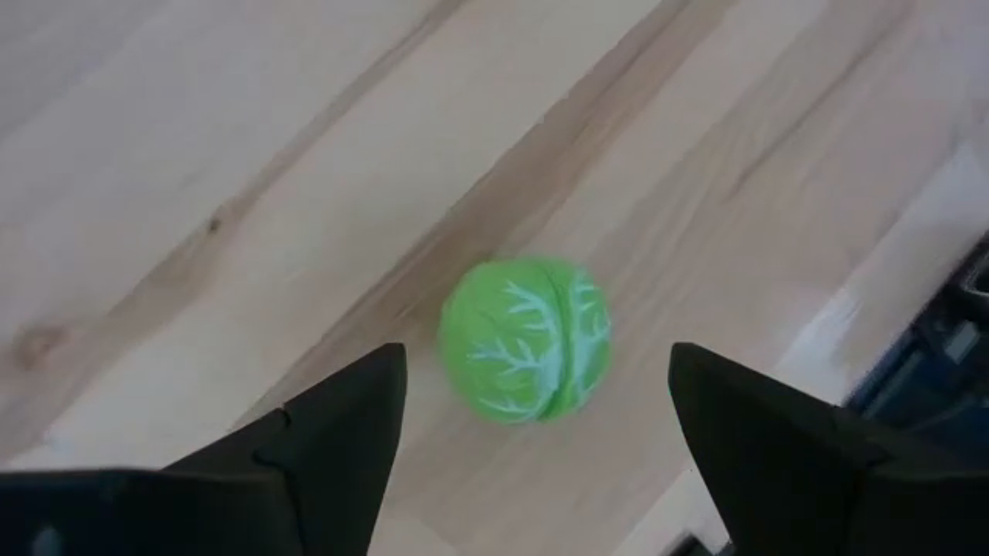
Input: Edge to edge, how wide is the round green veined ball? Answer in cm. Digits only.
Output: 4.9
Input: Distance of the round green veined ball from the lens? Answer in cm. Digits only.
Output: 13.2
